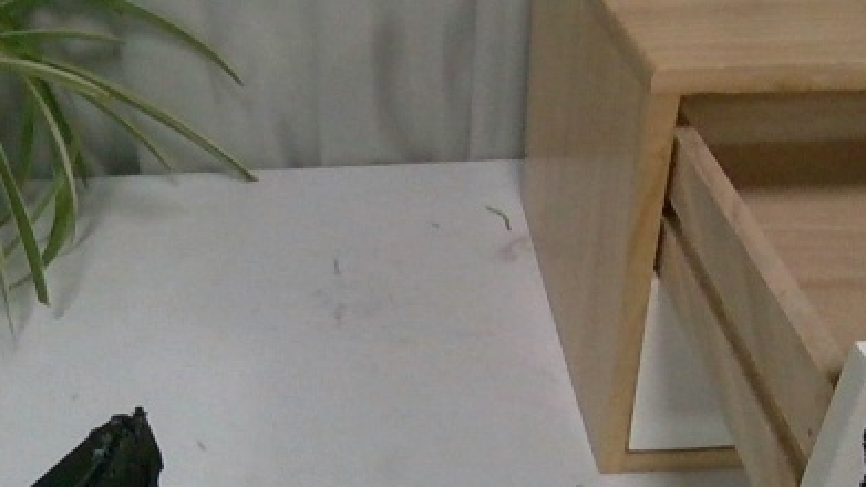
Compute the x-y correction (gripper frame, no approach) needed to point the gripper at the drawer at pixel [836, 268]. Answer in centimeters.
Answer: The alignment correction needed for the drawer at pixel [836, 268] in the gripper frame is 16.7 cm to the right and 13.0 cm down.
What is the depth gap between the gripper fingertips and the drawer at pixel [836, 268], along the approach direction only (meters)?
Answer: Depth-wise, along the approach, the drawer at pixel [836, 268] lies in front of the fingers by 0.222 m.
